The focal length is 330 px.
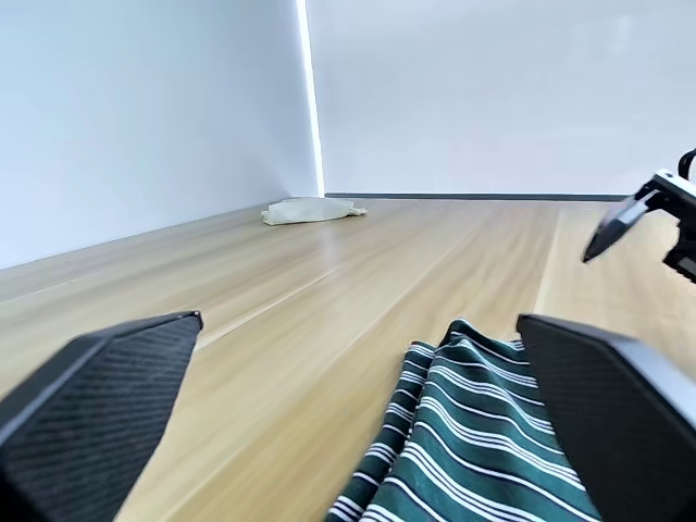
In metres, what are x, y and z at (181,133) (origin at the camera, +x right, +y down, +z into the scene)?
(-0.361, -0.316, 0.695)

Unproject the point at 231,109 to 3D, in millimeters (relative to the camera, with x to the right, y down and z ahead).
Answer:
(-284, -408, 774)

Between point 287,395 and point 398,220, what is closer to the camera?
point 287,395

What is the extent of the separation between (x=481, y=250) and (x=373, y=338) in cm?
26.7

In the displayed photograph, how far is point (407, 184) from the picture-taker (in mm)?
898

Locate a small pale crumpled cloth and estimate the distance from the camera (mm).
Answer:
(309, 212), 717 mm

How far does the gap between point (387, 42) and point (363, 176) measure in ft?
1.046

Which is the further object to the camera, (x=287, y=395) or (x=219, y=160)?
(x=219, y=160)

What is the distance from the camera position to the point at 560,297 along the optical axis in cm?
34.3

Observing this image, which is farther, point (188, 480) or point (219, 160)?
point (219, 160)

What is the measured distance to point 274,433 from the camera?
0.215 meters

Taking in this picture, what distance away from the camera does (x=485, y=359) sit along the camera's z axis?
25.8cm

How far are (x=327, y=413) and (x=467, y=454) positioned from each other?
92 millimetres

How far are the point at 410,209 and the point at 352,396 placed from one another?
61.4 centimetres

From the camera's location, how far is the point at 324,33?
0.853m

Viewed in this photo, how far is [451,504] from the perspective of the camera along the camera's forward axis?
6.27 inches

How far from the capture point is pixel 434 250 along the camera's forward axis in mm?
496

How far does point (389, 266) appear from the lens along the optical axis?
1.474 ft
